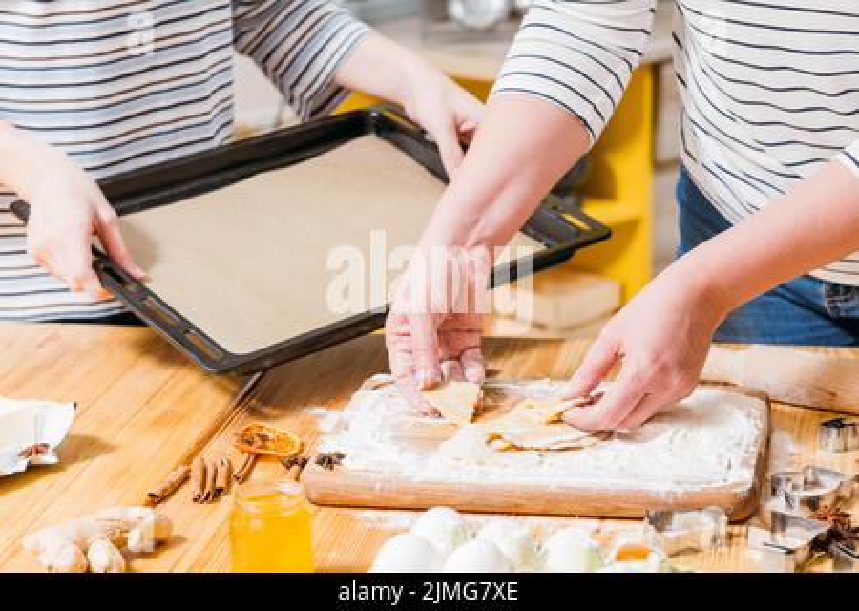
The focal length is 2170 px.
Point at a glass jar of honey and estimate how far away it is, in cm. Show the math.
Pixel: (272, 529)
Endpoints: (266, 484), (277, 571)
Apparent size = √((277 - 266)² + (571 - 484)²) = 88 px
Actual size ≈ 6.0 cm
Depth = focal length × actual size / apparent size = 2170 × 6.0 / 88 = 148.0 cm
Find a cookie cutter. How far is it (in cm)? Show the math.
Pixel: (810, 489)
Endpoints: (770, 491), (852, 485)
Apparent size = √((852 - 770)² + (491 - 485)²) = 82 px
Actual size ≈ 6.0 cm
Depth = focal length × actual size / apparent size = 2170 × 6.0 / 82 = 158.8 cm
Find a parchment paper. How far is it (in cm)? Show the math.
Pixel: (281, 239)
Endpoints: (151, 289), (438, 182)
Apparent size = √((438 - 151)² + (289 - 182)²) = 306 px
Actual size ≈ 26.8 cm
Depth = focal length × actual size / apparent size = 2170 × 26.8 / 306 = 190.1 cm
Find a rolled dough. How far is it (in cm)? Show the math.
Pixel: (523, 430)
Endpoints: (441, 445), (606, 434)
Apparent size = √((606 - 441)² + (445 - 434)²) = 165 px
Actual size ≈ 12.3 cm
Depth = focal length × actual size / apparent size = 2170 × 12.3 / 165 = 161.8 cm
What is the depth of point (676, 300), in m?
1.58
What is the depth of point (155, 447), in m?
1.69
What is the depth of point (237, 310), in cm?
179.8
